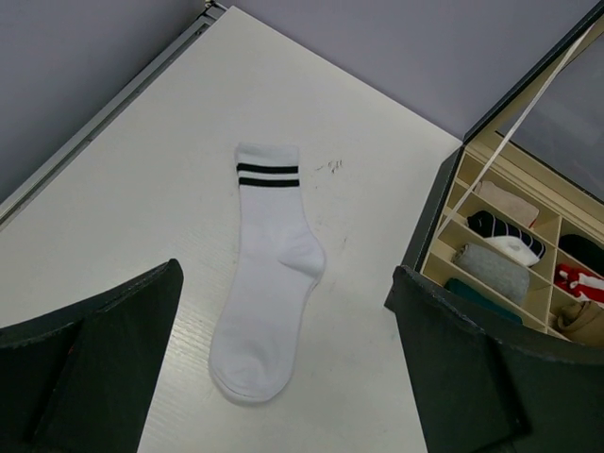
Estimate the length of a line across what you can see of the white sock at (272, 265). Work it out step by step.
Physical size ≈ 28.7 cm
Endpoints: (255, 401), (288, 146)
Size in pixels = √((288 - 255)² + (401 - 146)²) = 257 px
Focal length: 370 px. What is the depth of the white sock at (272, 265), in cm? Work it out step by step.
Depth = focal length · physical size / size in pixels = 370 · 28.7 / 257 = 41.3 cm
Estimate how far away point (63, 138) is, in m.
0.42
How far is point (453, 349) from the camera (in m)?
0.09
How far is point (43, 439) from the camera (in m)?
0.07
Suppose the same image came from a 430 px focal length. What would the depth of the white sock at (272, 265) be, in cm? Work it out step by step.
Depth = focal length · physical size / size in pixels = 430 · 28.7 / 257 = 48.0 cm
